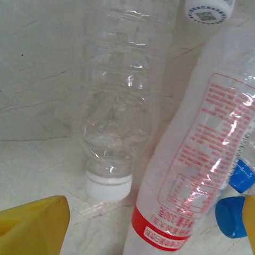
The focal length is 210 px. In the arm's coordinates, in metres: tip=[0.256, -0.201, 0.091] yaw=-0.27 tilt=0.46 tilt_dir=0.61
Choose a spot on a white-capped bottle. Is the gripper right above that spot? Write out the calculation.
White-capped bottle: at (114, 106)
Where the gripper would land: (133, 174)
Error right in the image ≈ -0.008 m
Error up in the image ≈ 0.043 m
Image right, in the arm's axes = (cos(yaw), sin(yaw)) = (cos(-0.27), sin(-0.27)) = (0.964, -0.267)
Image up, in the arm's axes = (-sin(yaw), cos(yaw)) = (0.267, 0.964)
Move = error right × image right + error up × image up = -0.008 × (0.964, -0.267) + 0.043 × (0.267, 0.964) = (0.004, 0.044) m
Goal = tip + move = (0.256, -0.201) + (0.004, 0.044) = (0.260, -0.157) m
Distance to move = √(0.004² + 0.044²) = 0.044 m
Lined up (within 0.02 m)? 0.044 ≥ 0.02, so no
